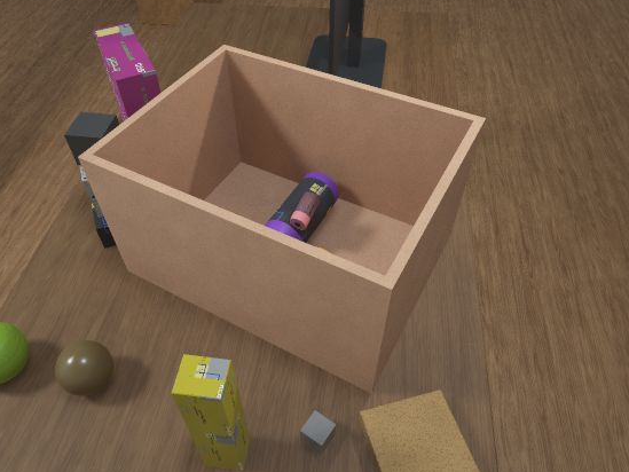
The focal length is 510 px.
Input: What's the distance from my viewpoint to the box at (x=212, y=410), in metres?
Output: 0.455 metres.
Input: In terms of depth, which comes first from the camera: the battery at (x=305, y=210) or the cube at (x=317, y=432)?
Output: The cube.
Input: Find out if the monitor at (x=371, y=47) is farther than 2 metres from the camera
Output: No.
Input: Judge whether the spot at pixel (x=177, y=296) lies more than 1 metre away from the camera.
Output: No.
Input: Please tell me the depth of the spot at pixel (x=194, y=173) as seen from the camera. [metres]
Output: 0.809 metres.
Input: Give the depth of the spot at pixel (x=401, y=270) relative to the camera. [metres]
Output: 0.490 metres.
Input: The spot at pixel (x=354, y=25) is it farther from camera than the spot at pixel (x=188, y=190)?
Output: Yes.
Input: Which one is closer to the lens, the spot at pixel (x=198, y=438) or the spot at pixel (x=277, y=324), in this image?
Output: The spot at pixel (x=198, y=438).
